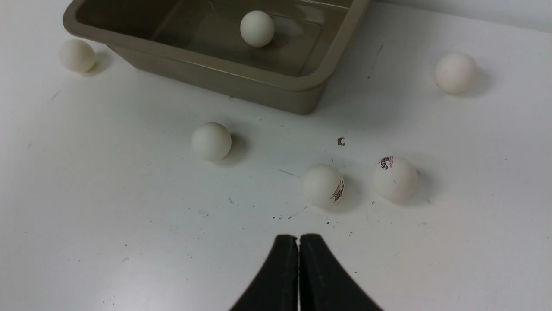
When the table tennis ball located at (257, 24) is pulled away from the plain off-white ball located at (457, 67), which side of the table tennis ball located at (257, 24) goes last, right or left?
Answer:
right
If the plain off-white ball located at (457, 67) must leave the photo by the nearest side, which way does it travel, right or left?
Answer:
right
